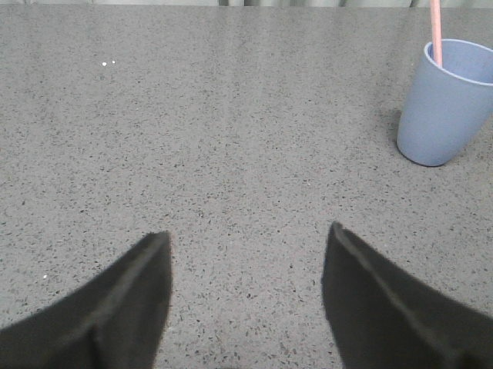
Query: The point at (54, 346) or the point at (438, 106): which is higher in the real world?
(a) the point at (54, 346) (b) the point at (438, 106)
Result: a
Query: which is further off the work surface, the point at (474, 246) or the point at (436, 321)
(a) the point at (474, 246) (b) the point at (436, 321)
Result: b
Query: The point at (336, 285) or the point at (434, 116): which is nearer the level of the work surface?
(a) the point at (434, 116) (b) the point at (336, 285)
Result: a
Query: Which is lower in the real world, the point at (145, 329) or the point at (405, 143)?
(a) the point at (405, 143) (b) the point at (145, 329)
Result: a
